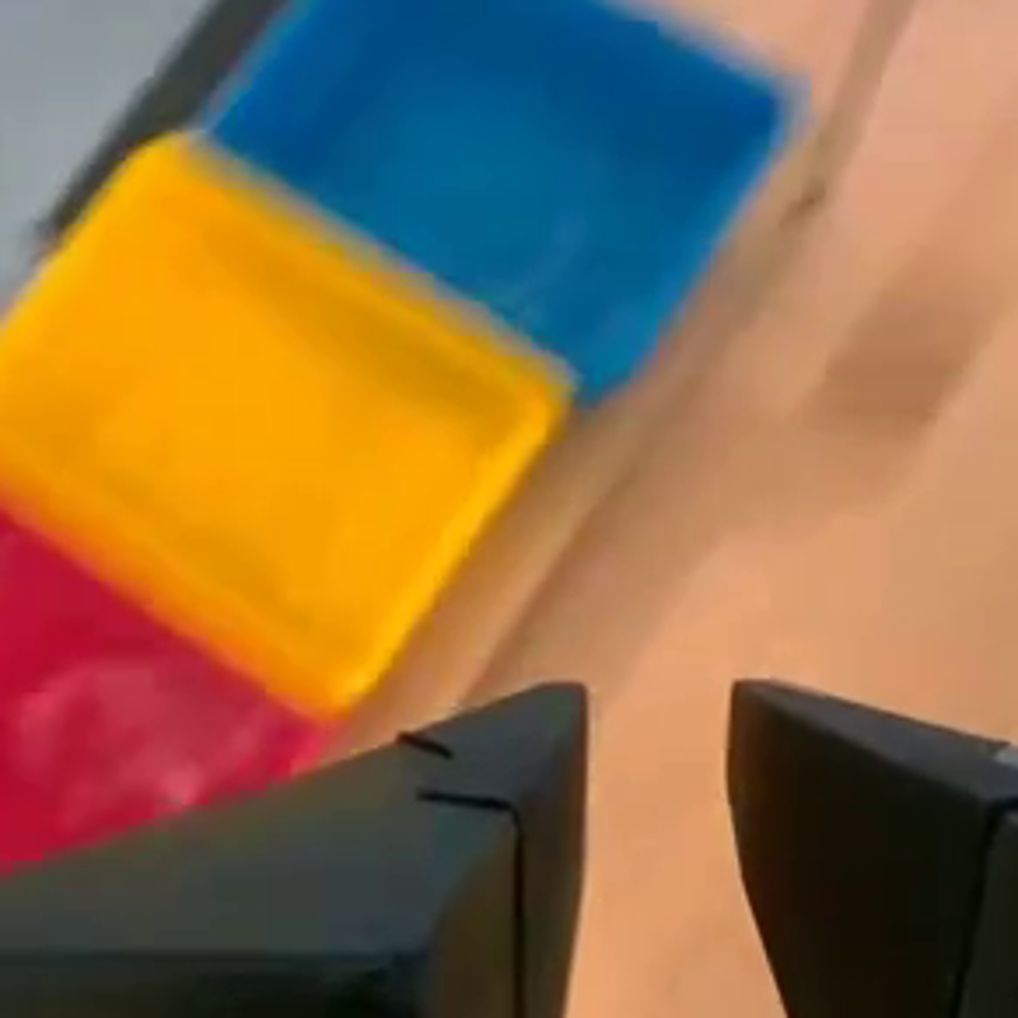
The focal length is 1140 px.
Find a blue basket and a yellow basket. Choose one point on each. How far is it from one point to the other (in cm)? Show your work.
Blue basket: at (488, 106), depth ≈ 42.5 cm
Yellow basket: at (239, 411), depth ≈ 39.5 cm
Gap in the image plane ≈ 14.6 cm
Depth gap = 42.5 - 39.5 = 3.0 cm
Total distance = √(gap in the image plane² + depth gap²) = √(14.6² + 3.0²) = 14.9 cm
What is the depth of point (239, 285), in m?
0.40
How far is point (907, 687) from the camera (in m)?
0.43
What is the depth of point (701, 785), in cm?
42.3
